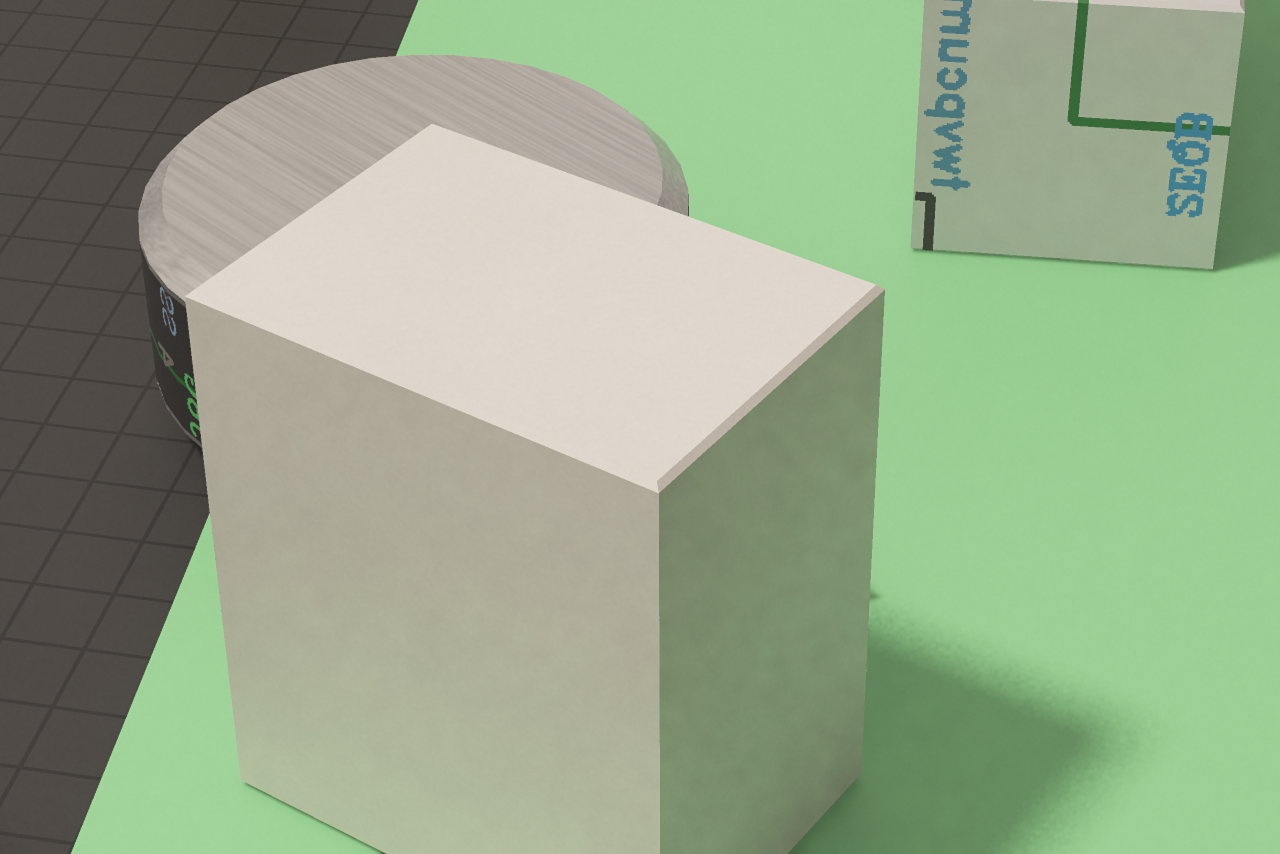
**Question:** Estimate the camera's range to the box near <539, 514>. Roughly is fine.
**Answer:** about 346 millimetres

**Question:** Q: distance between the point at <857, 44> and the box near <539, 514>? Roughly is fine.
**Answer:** about 246 millimetres

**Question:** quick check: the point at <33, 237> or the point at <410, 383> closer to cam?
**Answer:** the point at <410, 383>

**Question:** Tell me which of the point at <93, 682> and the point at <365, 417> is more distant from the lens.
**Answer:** the point at <93, 682>

